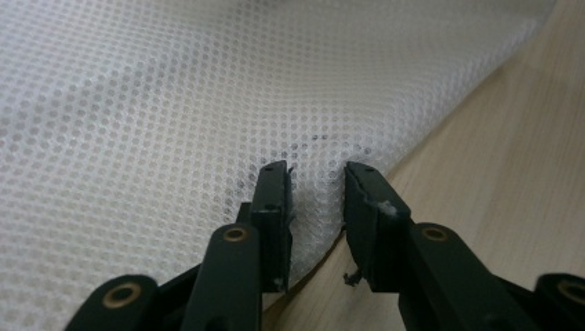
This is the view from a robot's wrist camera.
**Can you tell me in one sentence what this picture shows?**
A black two-fingered gripper is positioned at the edge of a pale mesh fabric lying on a light wood-grain surface.

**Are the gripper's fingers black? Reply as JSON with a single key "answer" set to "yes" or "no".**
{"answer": "yes"}

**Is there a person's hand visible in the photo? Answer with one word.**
No

**what depth is the spot at pixel (226, 59) at
(Unit: millimeters) Format: JSON**
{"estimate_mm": 138}

